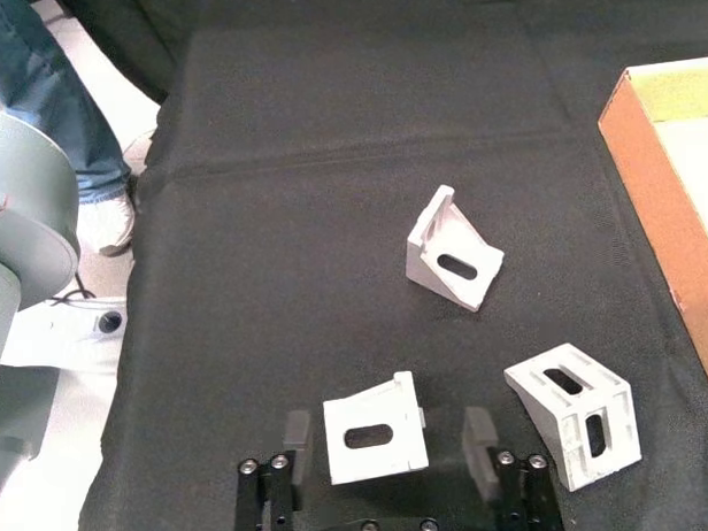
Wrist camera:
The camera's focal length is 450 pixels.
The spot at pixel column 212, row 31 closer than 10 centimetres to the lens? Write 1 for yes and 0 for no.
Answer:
0
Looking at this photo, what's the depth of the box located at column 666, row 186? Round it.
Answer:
22 centimetres.
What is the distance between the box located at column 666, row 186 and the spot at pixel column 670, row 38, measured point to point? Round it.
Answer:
16 centimetres.
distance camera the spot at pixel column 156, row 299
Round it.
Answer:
24 centimetres.
